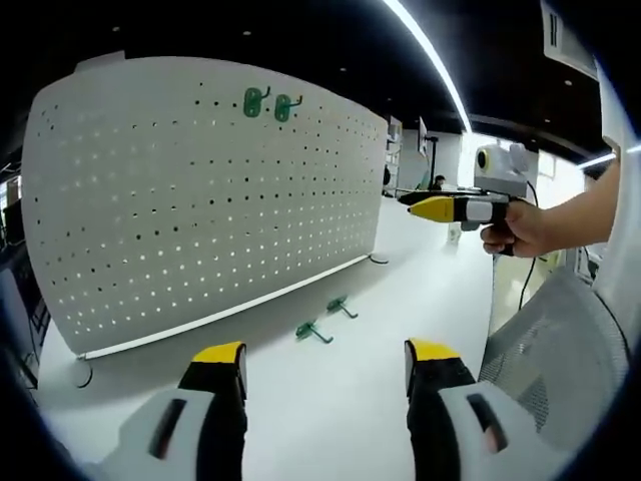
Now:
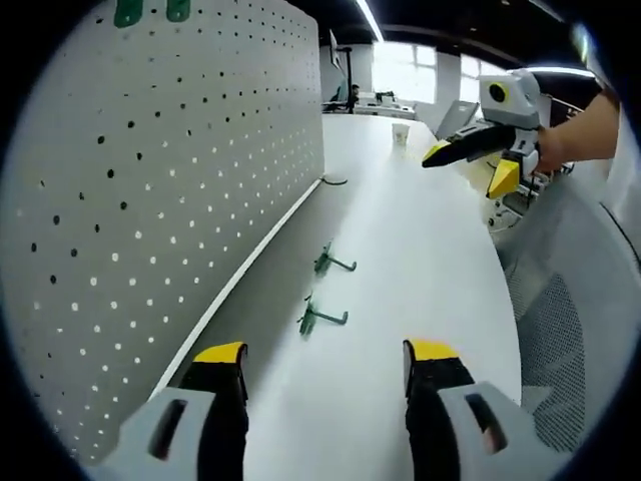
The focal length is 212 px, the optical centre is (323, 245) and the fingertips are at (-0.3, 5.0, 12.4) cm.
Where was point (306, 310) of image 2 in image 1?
[306, 324]
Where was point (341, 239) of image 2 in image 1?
[358, 298]
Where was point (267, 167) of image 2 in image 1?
[313, 235]
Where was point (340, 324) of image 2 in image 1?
[325, 342]
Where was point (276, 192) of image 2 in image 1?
[316, 255]
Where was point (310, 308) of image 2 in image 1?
[311, 326]
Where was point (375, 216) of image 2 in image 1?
[393, 291]
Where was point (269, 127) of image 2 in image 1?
[326, 206]
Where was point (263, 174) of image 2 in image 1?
[308, 239]
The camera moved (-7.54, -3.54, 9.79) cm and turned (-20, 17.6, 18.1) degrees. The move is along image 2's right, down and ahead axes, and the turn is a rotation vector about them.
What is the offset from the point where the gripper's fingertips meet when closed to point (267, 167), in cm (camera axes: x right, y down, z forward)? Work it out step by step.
Match in image 1: (313, 235)
Lens distortion: too large to triangulate
Estimated depth ≈ 26.1 cm
Right of the camera ≈ -7.4 cm
Down from the camera ≈ -10.3 cm
From the fingertips = (right, down, depth) − fingertips = (-7.4, -10.3, 26.1) − (-0.3, 5.0, 12.4) = (-7.1, -15.3, 13.7) cm
Between the fingers? no
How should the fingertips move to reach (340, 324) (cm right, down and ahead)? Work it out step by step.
Match in image 1: (325, 342)
Lens distortion: small
With the camera's turn undone = (325, 342) rotated by (20, -17.6, -18.1) degrees = (279, 269)
Parallax in x = 279 − 340 = -61 px
Pixels from centre = 279 − 323 = -44 px
Depth = (focal length × move right − pixels from centre × move ahead) / parallax = (212 × (-7.54) − (-44) × 9.79) / (-61) = (-1598.48 − (-430.76)) / (-61) = -1167.72 / (-61) = 19.1 cm
Right of the camera ≈ 1.5 cm
Down from the camera ≈ 7.5 cm
From the fingertips = (right, down, depth) − fingertips = (1.5, 7.5, 19.1) − (-0.3, 5.0, 12.4) = (1.8, 2.5, 6.7) cm
Between the fingers? no
